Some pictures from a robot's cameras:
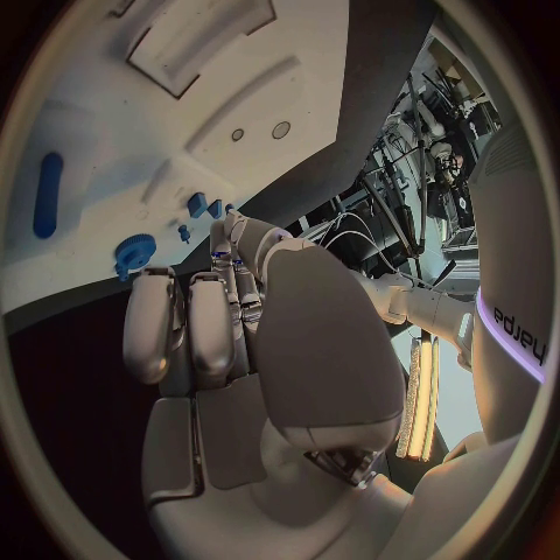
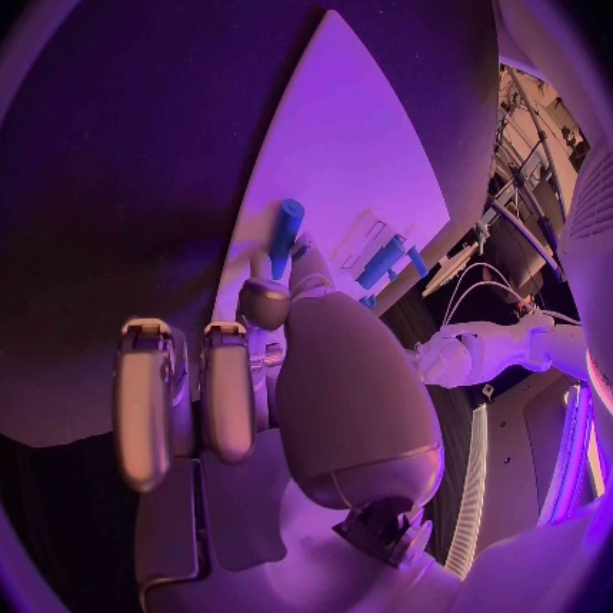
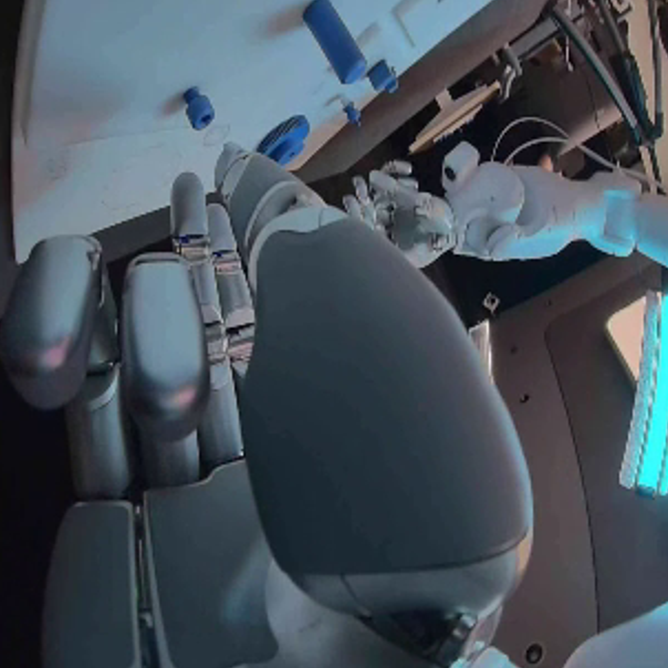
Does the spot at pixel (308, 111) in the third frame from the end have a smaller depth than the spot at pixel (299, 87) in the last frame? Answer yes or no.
Yes.
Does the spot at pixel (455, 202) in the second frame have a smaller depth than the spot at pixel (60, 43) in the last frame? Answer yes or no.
No.
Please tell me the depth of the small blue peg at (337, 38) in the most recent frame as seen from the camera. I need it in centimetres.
11.3
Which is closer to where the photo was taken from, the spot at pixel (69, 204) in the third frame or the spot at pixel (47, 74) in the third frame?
spot at pixel (47, 74) in the third frame
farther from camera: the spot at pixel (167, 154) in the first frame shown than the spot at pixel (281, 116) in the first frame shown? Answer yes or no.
No.
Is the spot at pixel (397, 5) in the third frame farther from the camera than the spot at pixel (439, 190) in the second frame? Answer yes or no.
No.
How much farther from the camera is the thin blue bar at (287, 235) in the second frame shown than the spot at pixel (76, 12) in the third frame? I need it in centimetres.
7.0
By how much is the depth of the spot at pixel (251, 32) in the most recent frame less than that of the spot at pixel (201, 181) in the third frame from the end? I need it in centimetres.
4.1
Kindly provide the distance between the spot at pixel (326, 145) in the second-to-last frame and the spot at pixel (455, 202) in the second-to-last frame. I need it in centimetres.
31.7
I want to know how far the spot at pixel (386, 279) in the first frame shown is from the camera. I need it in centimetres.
38.3
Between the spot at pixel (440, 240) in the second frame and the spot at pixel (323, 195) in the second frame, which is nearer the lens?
spot at pixel (323, 195) in the second frame
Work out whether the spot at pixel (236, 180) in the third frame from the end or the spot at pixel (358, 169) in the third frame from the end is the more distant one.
spot at pixel (358, 169) in the third frame from the end
